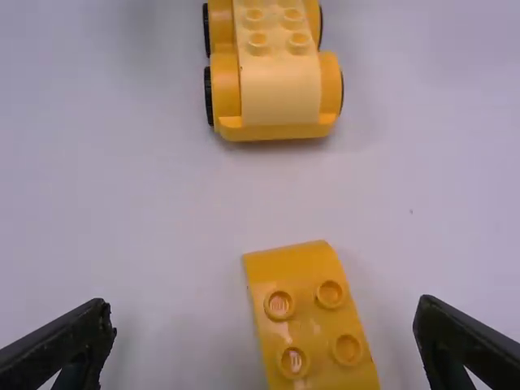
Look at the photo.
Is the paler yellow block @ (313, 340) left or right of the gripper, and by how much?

Measured left/right from the fingertips, the paler yellow block @ (313, 340) sits 1.5 cm to the right.

